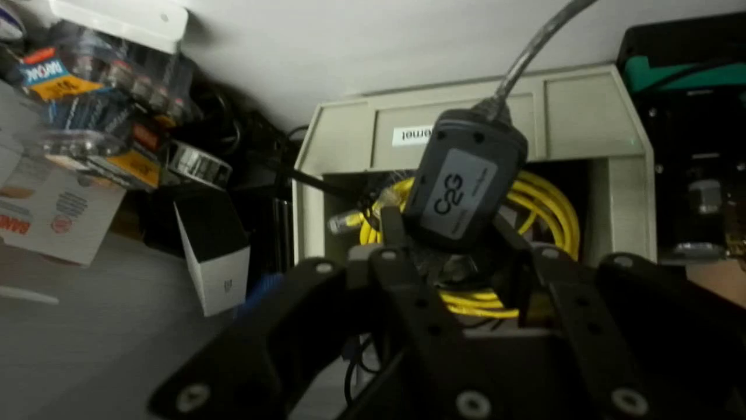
The real-world length of the small grey module at (467, 174) comes to approximately three centimetres.
The breadth of the small grey module at (467, 174) is about two centimetres.
The estimated depth of the beige bin from the camera is twenty-three centimetres.
